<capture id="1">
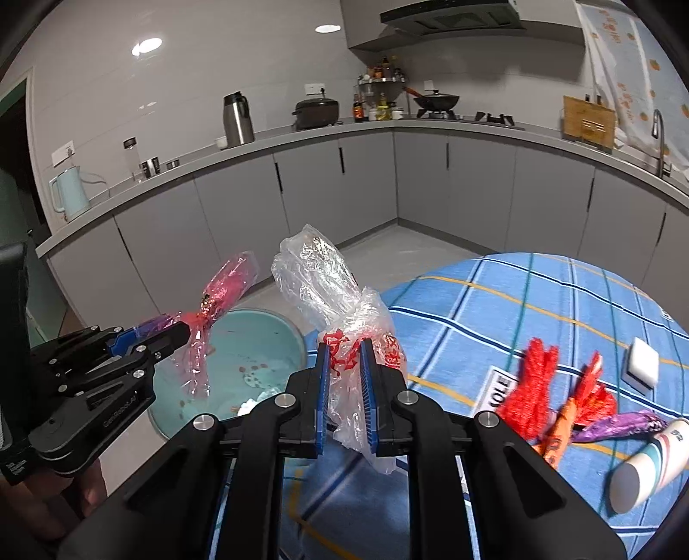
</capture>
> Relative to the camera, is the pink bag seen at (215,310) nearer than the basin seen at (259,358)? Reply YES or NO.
YES
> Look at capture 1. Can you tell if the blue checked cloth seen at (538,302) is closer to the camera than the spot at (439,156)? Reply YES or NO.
YES
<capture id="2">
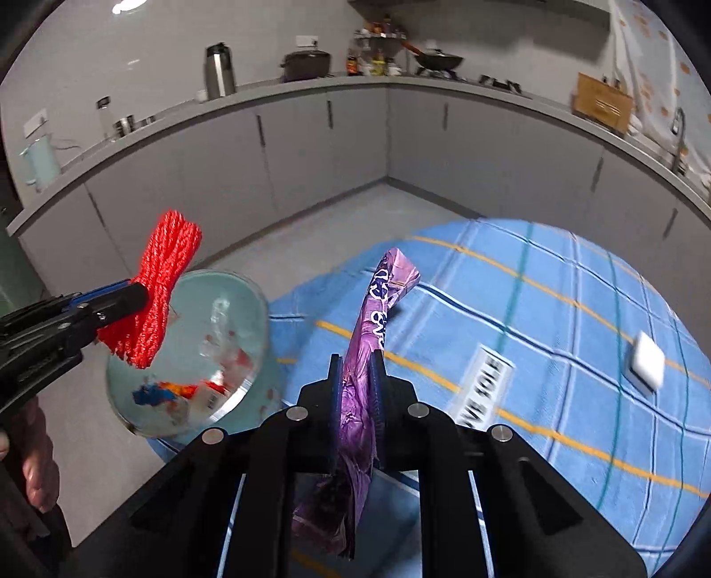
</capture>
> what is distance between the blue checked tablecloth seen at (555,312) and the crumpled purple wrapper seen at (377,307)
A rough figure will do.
214 mm
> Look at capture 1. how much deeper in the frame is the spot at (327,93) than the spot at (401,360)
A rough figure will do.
1557 mm
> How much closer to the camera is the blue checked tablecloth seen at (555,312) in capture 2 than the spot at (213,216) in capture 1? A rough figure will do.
843 mm
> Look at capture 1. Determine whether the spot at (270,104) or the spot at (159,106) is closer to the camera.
The spot at (159,106)
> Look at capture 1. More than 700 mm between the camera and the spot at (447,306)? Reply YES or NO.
NO
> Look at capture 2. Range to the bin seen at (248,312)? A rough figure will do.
336 mm
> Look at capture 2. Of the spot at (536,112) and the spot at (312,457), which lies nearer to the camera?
The spot at (312,457)
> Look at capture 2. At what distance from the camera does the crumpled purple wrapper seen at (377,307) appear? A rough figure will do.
155 mm
